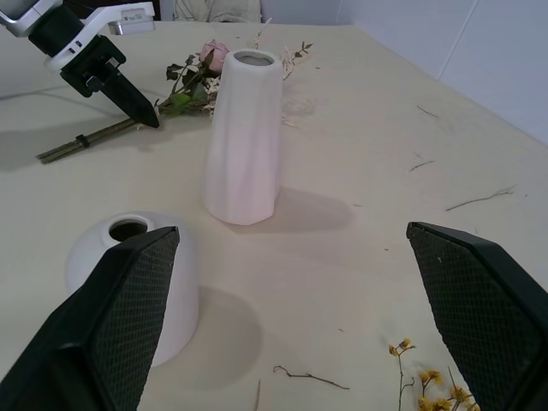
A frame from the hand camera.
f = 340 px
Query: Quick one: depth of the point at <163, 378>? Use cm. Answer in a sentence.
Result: The depth is 21.6 cm.
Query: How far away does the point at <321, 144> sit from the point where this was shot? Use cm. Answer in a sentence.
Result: It's about 44.6 cm away.
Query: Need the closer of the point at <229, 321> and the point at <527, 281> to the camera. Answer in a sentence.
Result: The point at <527, 281> is nearer.
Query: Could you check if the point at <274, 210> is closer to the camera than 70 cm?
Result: yes
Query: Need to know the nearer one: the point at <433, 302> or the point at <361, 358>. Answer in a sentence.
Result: The point at <433, 302> is closer.
